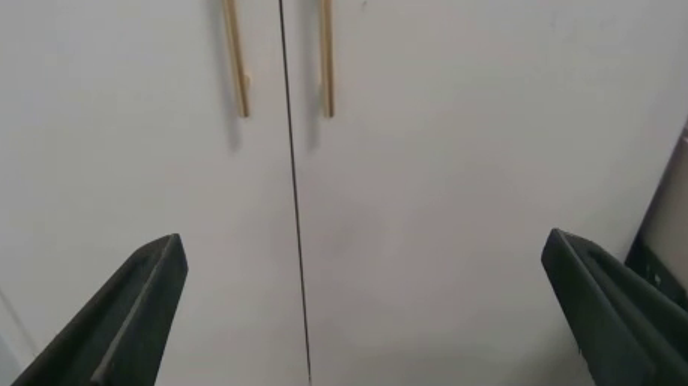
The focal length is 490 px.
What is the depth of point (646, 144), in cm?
50.2
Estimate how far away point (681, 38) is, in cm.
43.6
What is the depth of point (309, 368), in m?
0.73
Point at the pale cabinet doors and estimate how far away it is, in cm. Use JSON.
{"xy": [454, 172], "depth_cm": 52.1}
